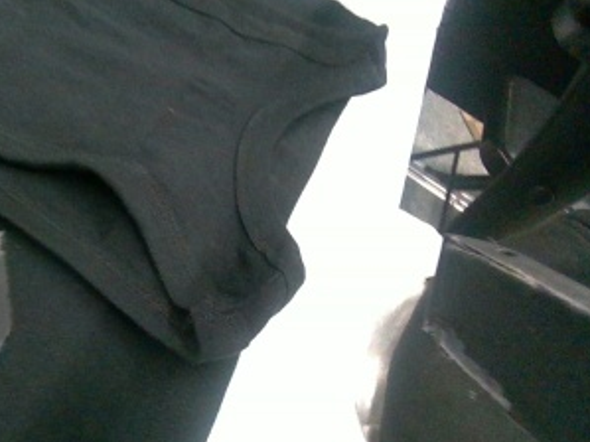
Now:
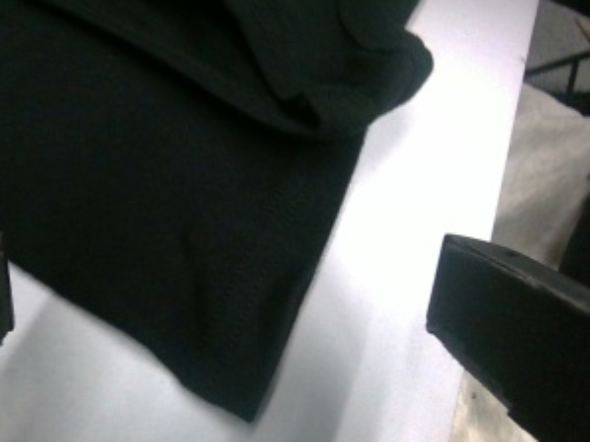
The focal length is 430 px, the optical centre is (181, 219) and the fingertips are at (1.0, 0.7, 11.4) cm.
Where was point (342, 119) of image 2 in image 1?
[219, 350]
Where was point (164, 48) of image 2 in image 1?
[72, 240]
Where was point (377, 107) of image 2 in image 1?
[251, 333]
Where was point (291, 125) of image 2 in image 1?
[176, 343]
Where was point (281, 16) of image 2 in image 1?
[180, 211]
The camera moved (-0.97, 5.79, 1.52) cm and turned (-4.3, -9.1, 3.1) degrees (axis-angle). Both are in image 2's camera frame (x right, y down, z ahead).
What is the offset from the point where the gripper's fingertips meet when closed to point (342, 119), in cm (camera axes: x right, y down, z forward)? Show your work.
In image 1: (219, 350)
Lens distortion: small
Without the rotation = (219, 350) rotated by (4.3, 9.1, -3.1) degrees = (294, 314)
Shift in y = 314 - 119 = 195 px
Pixels from centre = 314 - 219 = 95 px
Depth = (focal length * move down - pixels from centre * move ahead) / shift = (430 * 5.79 - 95 * 1.52) / 195 = (2489.7 - 144.4) / 195 = 2345.3 / 195 = 12.0 cm
Right of the camera = (x - centre x) * depth / focal length = (342 - 181) * 12.0 / 430 = 4.5 cm
Down from the camera = (y - centre y) * depth / focal length = (119 - 219) * 12.0 / 430 = -2.8 cm
Offset = (right, down, depth) - fingertips = (4.5, -2.8, 12.0) - (1.0, 0.7, 11.4) = (3.5, -3.5, 0.6) cm
Is that point where the fingertips would close? no
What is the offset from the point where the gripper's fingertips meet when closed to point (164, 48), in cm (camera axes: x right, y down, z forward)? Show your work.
In image 1: (72, 240)
Lens distortion: small
Without the rotation = (72, 240) rotated by (4.3, 9.1, -3.1) degrees = (143, 211)
Shift in y = 211 - 48 = 163 px
Pixels from centre = 211 - 219 = -8 px
Depth = (focal length * move down - pixels from centre * move ahead) / shift = (430 * 5.79 - (-8) * 1.52) / 163 = (2489.7 - (-12.16)) / 163 = 2501.86 / 163 = 15.3 cm
Right of the camera = (x - centre x) * depth / focal length = (164 - 181) * 15.3 / 430 = -0.6 cm
Down from the camera = (y - centre y) * depth / focal length = (48 - 219) * 15.3 / 430 = -6.1 cm
Offset = (right, down, depth) - fingertips = (-0.6, -6.1, 15.3) - (1.0, 0.7, 11.4) = (-1.6, -6.8, 3.9) cm
Is that point where the fingertips would close? no
